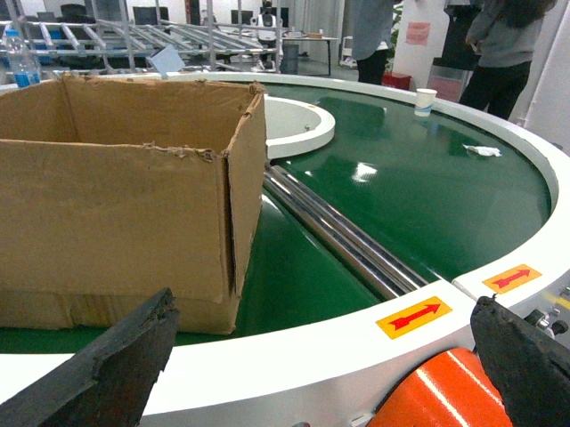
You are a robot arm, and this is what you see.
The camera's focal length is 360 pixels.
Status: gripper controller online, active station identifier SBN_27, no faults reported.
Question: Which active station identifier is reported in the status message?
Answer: The reported active station identifier is SBN_27.

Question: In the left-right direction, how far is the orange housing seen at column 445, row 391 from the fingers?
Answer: 4.5 inches to the right

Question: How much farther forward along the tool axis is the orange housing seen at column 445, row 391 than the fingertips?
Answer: 4.1 inches

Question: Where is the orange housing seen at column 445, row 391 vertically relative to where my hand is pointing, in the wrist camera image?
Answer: 7.6 inches down

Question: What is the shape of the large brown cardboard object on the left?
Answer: A rectangular box

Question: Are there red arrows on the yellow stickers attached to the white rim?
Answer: Yes, there are.

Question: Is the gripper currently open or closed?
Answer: The gripper is open.

